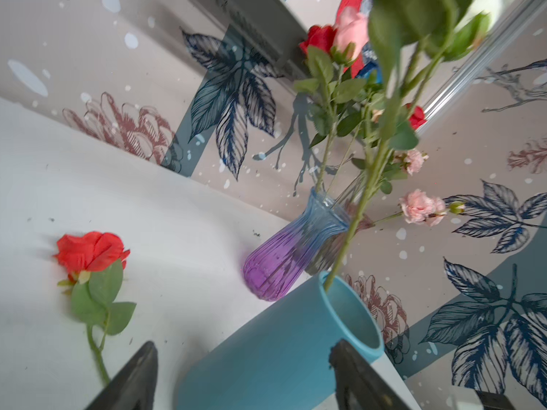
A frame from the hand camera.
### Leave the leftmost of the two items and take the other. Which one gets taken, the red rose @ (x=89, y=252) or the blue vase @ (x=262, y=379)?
the blue vase

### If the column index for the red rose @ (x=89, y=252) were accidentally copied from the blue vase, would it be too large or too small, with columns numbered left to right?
too large

